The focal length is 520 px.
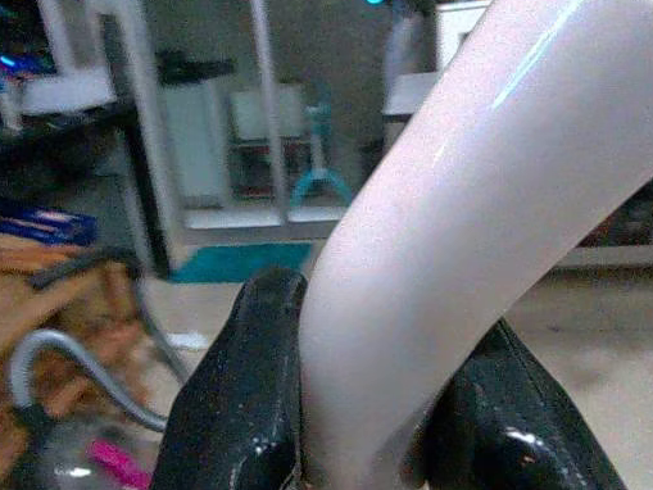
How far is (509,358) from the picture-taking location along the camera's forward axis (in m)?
0.07

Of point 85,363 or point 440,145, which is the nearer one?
point 440,145

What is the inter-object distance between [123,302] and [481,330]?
1152 millimetres

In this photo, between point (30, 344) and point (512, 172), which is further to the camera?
point (30, 344)

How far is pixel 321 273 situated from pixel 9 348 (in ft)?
3.00

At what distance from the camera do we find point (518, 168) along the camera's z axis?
2.21 inches

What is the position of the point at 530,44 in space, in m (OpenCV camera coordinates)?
(0.022, -0.022, 0.057)

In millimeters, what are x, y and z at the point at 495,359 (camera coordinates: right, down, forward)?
(21, 14, 65)

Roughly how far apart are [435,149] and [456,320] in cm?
2.0

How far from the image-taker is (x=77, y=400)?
93.6 centimetres

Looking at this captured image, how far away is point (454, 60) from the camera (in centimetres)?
6.3

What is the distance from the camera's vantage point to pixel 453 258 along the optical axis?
5.8cm

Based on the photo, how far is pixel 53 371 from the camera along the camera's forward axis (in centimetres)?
91.7

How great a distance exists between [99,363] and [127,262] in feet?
0.70

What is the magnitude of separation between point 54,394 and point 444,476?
3.276 ft

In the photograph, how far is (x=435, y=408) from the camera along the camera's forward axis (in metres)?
0.07

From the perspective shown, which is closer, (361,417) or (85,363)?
(361,417)

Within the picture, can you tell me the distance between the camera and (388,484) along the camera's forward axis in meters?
0.07

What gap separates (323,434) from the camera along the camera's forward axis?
6.7cm

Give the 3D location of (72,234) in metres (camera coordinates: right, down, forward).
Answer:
(-0.602, -0.025, 1.205)
